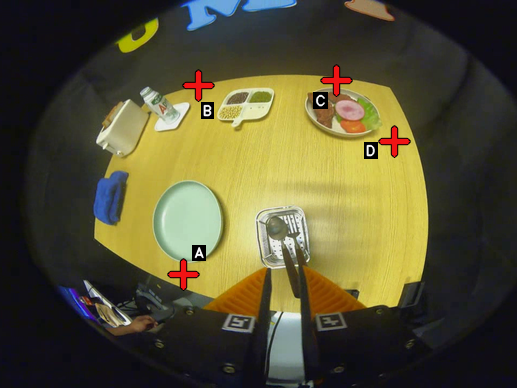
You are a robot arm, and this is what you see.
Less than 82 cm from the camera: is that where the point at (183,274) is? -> yes
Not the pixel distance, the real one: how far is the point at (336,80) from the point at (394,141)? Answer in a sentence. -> The vector from the point at (336,80) to the point at (394,141) has a length of 31.7 cm.
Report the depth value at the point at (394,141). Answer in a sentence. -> The point at (394,141) sits 33.8 cm from the camera.
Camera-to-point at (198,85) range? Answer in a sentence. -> The point at (198,85) appears at a camera distance of 59.0 cm.
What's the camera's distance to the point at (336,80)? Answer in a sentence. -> The camera is separated from the point at (336,80) by 43.9 cm.
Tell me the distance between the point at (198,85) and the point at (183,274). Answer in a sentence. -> A straight line from the point at (198,85) to the point at (183,274) would be 79.7 cm long.
